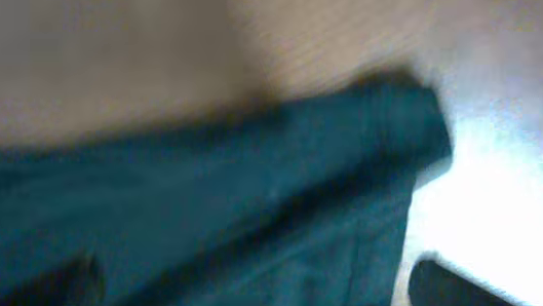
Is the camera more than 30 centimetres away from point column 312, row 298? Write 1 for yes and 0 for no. 0
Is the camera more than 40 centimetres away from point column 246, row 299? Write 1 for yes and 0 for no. 0
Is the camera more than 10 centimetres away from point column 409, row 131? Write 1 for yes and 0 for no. 1
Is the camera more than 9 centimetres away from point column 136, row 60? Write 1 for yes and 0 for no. 1
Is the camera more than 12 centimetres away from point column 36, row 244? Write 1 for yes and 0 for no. 1
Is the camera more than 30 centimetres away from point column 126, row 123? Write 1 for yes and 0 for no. 0
